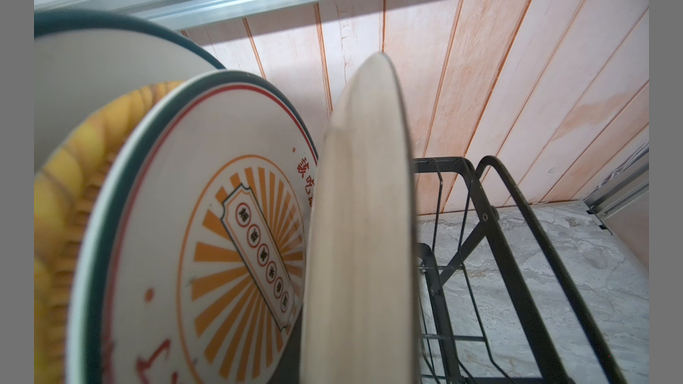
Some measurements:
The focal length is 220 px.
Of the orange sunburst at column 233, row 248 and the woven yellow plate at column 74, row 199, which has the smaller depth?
the woven yellow plate
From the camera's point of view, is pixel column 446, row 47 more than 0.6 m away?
no
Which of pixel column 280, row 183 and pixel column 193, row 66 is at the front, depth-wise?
pixel column 193, row 66
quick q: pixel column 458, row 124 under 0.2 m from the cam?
no
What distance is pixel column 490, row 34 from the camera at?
about 0.230 m
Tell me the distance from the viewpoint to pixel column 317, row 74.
about 0.259 m
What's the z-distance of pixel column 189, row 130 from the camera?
about 0.069 m
